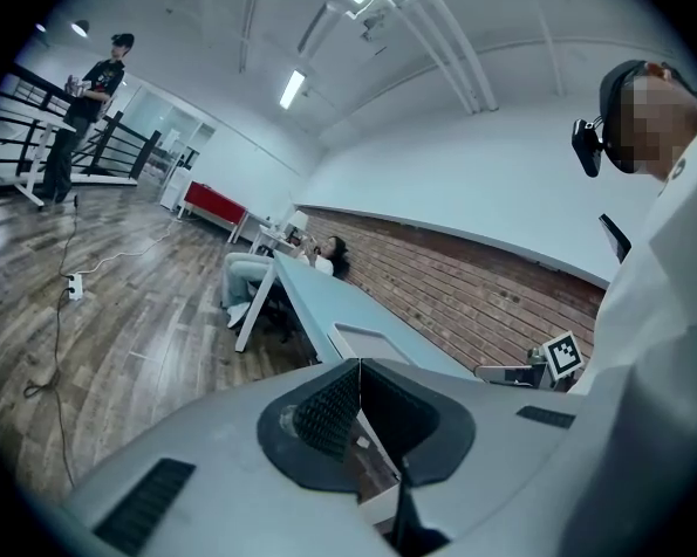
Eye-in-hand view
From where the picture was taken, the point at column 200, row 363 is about 33 in away.
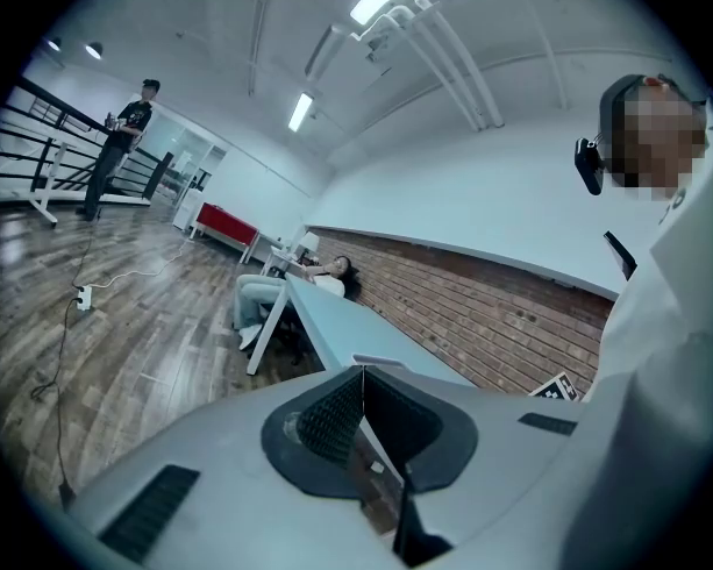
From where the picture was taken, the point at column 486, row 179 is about 39 in away.
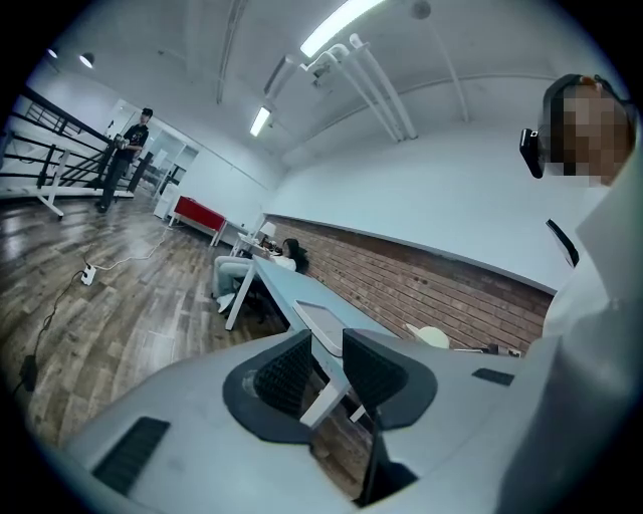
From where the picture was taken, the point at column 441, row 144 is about 44 in away.
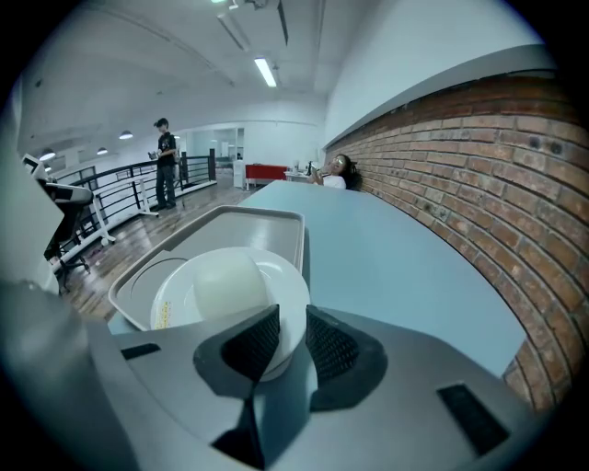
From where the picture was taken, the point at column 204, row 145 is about 149 in away.
